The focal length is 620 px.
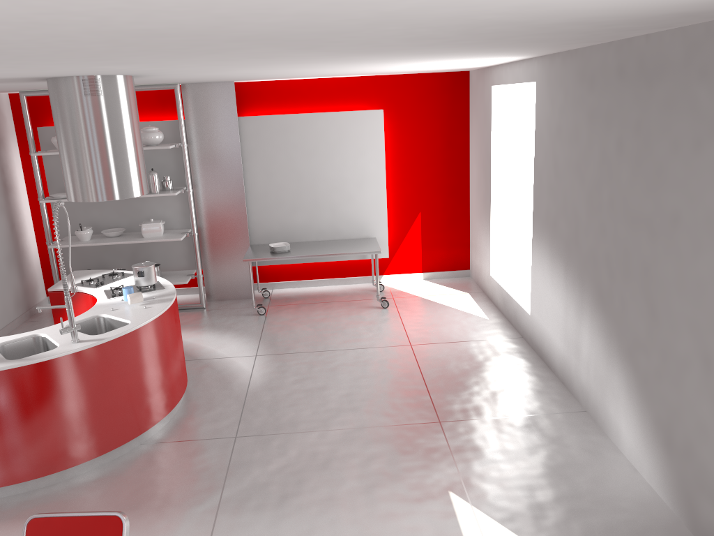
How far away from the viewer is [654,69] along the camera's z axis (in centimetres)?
340

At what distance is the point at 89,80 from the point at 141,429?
262 centimetres

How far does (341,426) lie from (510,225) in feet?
11.4

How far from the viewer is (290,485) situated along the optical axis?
3.91 m

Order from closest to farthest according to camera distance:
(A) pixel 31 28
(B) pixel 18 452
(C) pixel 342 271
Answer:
(A) pixel 31 28, (B) pixel 18 452, (C) pixel 342 271

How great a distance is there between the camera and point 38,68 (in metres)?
3.68

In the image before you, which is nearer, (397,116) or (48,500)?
(48,500)

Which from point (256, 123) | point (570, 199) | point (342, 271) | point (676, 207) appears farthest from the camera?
point (342, 271)

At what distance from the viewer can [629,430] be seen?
395 centimetres

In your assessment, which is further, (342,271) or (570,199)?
(342,271)

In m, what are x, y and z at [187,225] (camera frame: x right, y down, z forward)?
(-2.05, -0.52, 7.50)

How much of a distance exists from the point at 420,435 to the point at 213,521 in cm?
155

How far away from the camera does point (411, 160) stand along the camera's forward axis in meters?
7.75

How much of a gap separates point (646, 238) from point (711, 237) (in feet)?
2.02

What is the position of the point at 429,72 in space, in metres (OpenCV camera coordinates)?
(0.88, -2.36, 7.49)

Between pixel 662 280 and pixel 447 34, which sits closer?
pixel 447 34

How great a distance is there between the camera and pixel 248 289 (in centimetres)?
768

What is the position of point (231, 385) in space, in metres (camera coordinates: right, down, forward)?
(-1.09, 1.02, 5.34)

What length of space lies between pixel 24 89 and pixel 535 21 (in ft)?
19.2

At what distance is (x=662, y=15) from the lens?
8.44 ft

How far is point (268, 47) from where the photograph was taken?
10.1 feet

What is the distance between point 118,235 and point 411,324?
355 centimetres

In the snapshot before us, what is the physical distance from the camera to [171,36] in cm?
243
